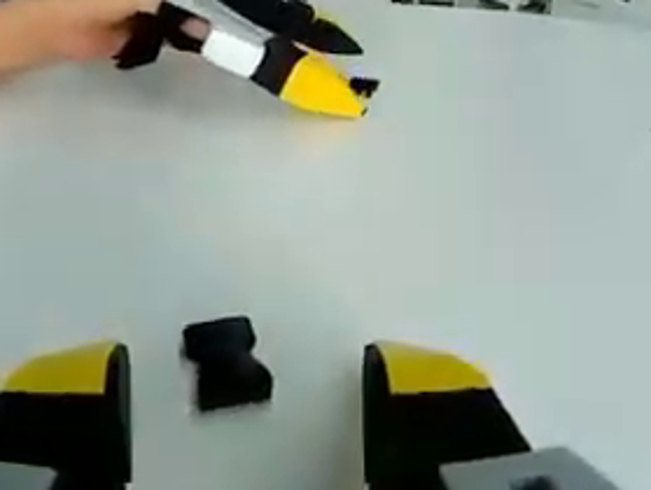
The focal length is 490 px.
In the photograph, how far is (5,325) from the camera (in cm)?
13.4

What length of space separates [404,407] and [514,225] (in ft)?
0.478

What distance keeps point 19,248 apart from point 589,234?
0.801ft

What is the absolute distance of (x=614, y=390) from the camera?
138mm

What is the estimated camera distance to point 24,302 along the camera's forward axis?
0.473ft

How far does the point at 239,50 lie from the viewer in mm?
264

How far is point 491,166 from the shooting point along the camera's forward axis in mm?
252

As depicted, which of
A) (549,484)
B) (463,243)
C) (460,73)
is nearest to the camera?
(549,484)

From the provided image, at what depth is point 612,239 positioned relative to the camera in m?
0.205

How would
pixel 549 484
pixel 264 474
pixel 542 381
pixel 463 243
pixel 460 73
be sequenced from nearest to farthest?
pixel 549 484
pixel 264 474
pixel 542 381
pixel 463 243
pixel 460 73

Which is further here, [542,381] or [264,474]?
[542,381]

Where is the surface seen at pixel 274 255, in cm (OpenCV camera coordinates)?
(-1.9, 0.4, 18.2)

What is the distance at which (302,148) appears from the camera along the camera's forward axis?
9.98 inches

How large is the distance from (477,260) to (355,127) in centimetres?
12.5

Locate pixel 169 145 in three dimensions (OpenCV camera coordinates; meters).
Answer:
(-0.081, -0.051, 0.243)

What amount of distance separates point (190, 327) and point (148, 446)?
39 millimetres

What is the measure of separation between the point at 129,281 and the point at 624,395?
0.172 meters

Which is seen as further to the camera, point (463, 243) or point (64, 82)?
point (64, 82)

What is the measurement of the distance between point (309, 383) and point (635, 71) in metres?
0.551

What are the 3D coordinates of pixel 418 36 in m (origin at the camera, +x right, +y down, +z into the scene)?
(0.104, -0.215, 0.480)

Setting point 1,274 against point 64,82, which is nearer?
point 1,274

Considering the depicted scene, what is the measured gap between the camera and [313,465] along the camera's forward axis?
4.63 inches

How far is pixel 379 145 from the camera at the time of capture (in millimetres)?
263
